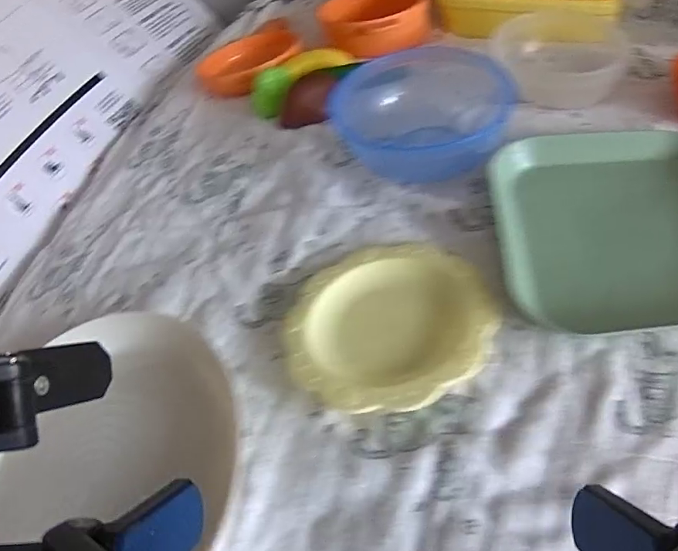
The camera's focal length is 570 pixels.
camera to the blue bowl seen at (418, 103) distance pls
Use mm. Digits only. 366
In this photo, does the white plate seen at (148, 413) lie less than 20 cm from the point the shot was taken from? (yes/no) no
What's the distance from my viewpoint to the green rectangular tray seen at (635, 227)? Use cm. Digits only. 26.8
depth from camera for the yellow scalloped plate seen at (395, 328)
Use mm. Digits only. 263
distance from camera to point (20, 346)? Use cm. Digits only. 34.1
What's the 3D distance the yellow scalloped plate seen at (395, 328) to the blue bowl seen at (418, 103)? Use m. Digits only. 0.174
